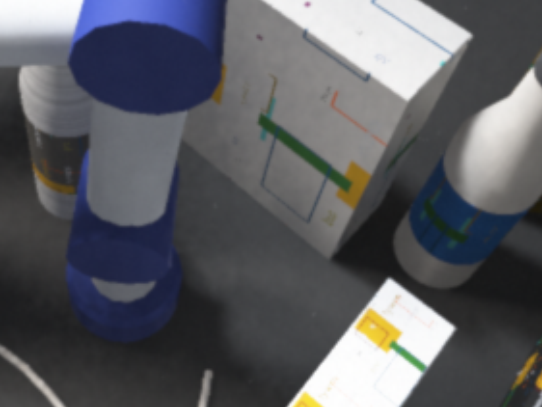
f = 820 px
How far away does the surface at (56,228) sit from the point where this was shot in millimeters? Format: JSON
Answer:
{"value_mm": 596}
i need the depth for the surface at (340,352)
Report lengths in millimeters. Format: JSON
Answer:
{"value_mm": 408}
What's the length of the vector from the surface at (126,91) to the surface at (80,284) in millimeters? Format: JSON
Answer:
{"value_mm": 253}
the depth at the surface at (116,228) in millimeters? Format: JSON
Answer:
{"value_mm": 443}
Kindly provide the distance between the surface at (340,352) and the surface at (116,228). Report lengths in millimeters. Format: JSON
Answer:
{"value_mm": 132}
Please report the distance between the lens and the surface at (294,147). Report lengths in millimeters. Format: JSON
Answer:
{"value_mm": 548}
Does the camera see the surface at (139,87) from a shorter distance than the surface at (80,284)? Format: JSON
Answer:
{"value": true}
